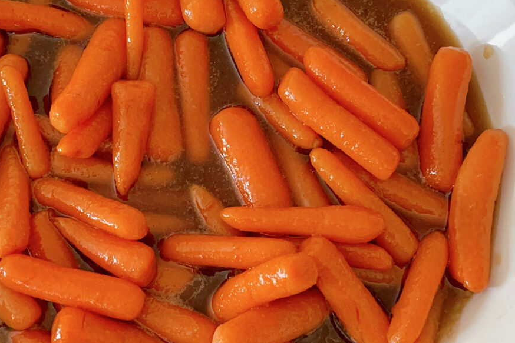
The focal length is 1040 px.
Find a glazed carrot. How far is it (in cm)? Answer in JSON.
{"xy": [475, 209], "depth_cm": 38.0}
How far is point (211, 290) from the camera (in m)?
0.380
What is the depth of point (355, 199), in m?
0.378
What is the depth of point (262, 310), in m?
0.363
